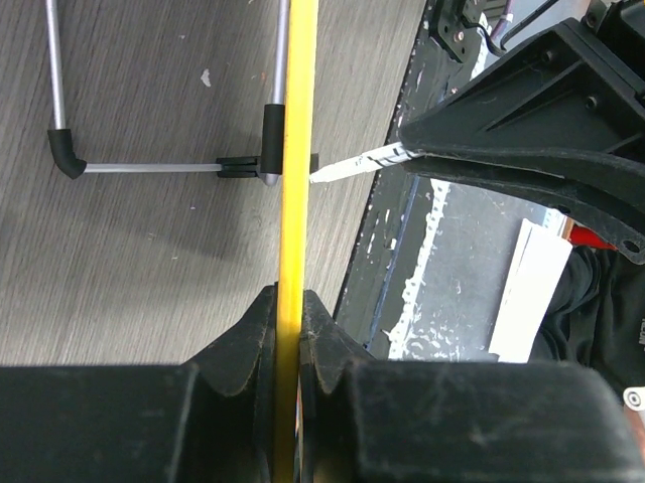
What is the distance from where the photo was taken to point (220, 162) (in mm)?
289

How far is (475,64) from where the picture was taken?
494mm

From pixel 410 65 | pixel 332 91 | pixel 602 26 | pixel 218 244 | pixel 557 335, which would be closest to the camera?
pixel 602 26

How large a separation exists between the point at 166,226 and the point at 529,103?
8.25 inches

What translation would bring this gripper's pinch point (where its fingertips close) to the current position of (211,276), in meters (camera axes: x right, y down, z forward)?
(-0.066, 0.006, 0.152)

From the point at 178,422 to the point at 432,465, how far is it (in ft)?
0.058

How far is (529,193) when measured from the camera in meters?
0.213

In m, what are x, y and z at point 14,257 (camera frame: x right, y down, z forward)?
(-0.158, 0.008, 0.212)

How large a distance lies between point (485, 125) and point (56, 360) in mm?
257

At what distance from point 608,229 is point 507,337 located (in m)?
0.548

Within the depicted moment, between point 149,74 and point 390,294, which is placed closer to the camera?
point 149,74

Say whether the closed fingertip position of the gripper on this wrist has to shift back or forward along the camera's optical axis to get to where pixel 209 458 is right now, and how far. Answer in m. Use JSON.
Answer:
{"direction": "back", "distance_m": 0.111}

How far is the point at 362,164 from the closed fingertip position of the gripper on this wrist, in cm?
9.8

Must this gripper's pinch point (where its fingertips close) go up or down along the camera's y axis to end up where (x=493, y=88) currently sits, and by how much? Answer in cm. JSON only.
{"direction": "up", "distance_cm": 9.0}

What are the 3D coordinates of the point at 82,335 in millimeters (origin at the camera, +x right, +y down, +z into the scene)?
(-140, 55, 243)

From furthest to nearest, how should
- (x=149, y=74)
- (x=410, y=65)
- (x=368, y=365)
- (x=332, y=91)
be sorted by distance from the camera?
(x=410, y=65) > (x=332, y=91) > (x=149, y=74) > (x=368, y=365)

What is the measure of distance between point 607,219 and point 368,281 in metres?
0.252

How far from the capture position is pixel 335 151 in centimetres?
36.8

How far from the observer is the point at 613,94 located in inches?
7.03

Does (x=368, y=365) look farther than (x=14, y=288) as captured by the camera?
No

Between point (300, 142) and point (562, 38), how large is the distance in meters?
0.158

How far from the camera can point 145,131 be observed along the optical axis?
0.818 ft

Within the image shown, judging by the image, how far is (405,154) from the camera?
218 millimetres

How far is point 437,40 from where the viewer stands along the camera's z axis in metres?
0.438

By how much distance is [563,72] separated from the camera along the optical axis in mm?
190

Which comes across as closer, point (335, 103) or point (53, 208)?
point (53, 208)

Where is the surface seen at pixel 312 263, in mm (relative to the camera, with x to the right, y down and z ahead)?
(-9, 19, 374)
